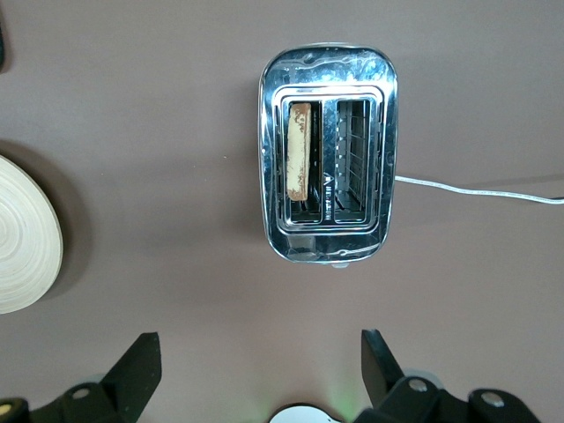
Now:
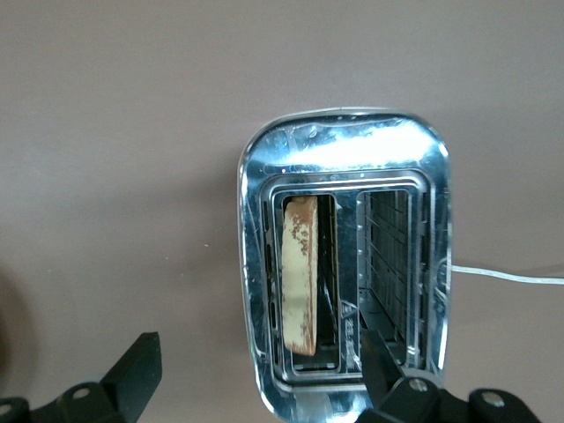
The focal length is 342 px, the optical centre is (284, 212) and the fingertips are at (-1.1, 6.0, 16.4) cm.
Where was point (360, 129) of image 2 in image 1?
[340, 57]
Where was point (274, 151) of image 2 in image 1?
[284, 69]
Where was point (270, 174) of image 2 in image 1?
[281, 86]
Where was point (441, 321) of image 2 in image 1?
[389, 190]
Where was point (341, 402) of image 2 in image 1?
[321, 243]
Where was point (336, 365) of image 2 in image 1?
[319, 220]
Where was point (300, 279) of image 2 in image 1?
[298, 146]
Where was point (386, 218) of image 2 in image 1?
[360, 131]
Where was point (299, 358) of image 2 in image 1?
[295, 214]
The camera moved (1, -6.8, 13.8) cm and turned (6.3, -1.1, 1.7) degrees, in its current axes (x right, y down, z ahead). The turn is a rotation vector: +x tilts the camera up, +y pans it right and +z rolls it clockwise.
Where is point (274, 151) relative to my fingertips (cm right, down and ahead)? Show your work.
Same point in image 1: (284, 69)
Lens distortion: small
Without the rotation = (284, 69) rotated by (-6.3, 1.1, -1.7) degrees = (287, 111)
Shift in y = 111 - 151 = -40 px
Pixels from centre = 111 - 212 = -101 px
Depth = (focal length · move down - pixels from centre · move ahead) / shift = (342 · (-6.8) - (-101) · 13.8) / (-40) = (-2325.6 - (-1393.8)) / (-40) = -931.8 / (-40) = 23.3 cm
Right of the camera = (x - centre x) · depth / focal length = (274 - 284) · 23.3 / 342 = -0.7 cm
Down from the camera = (y - centre y) · depth / focal length = (151 - 212) · 23.3 / 342 = -4.2 cm
From the fingertips = (right, down, depth) - fingertips = (-0.7, -4.2, 23.3) - (-1.1, 6.0, 16.4) = (0.4, -10.2, 6.9) cm
Would closing now pinch that exact spot? no
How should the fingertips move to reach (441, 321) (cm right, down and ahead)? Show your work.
Same point in image 1: (389, 190)
Lens distortion: small
Without the rotation = (389, 190) rotated by (-6.3, 1.1, -1.7) degrees = (396, 224)
Shift in y = 224 - 321 = -97 px
Pixels from centre = 224 - 212 = 12 px
Depth = (focal length · move down - pixels from centre · move ahead) / shift = (342 · (-6.8) - 12 · 13.8) / (-97) = (-2325.6 - 165.6) / (-97) = -2491.2 / (-97) = 25.7 cm
Right of the camera ≈ 12.0 cm
Down from the camera ≈ 8.2 cm
From the fingertips = (right, down, depth) - fingertips = (12.0, 8.2, 25.7) - (-1.1, 6.0, 16.4) = (13.1, 2.2, 9.3) cm
Would closing now pinch that exact spot? no
